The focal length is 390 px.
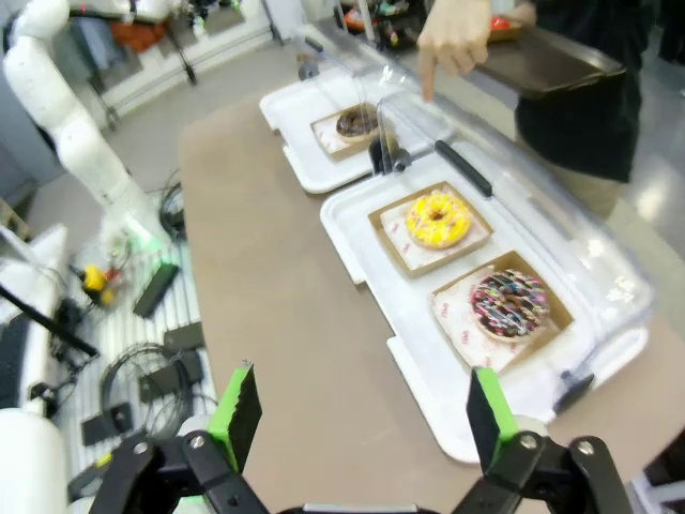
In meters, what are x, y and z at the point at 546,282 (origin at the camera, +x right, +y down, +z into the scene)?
(0.250, 0.021, 0.436)

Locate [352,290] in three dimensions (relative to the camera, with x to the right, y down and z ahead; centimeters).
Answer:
(1.2, 3.6, 54.6)

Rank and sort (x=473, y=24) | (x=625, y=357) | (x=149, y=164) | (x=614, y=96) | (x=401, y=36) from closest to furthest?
(x=473, y=24) → (x=625, y=357) → (x=614, y=96) → (x=149, y=164) → (x=401, y=36)

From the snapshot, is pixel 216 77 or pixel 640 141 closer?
pixel 640 141

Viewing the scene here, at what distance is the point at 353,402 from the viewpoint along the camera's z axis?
45.2cm

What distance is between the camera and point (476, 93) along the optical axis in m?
2.23

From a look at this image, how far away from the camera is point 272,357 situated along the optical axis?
20.23 inches

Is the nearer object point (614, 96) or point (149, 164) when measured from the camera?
point (614, 96)

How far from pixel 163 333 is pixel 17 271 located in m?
0.73

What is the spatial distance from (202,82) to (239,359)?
140.73 inches

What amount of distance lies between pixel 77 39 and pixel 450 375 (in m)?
4.18

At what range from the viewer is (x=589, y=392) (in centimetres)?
38.2

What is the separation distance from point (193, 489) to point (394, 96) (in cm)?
50.1

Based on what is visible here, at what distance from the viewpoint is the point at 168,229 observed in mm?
926

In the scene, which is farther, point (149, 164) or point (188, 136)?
point (149, 164)

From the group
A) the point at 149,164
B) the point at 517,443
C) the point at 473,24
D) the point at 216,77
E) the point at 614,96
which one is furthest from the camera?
the point at 216,77

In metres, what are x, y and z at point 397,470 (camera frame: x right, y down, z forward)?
(0.060, 0.230, 0.391)

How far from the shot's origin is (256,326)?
1.806 ft

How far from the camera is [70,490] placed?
0.54 meters

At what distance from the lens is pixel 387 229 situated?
58.5cm

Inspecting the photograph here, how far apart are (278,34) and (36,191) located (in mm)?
3032

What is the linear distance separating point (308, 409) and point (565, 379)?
30.3 cm

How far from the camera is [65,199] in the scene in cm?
272.2
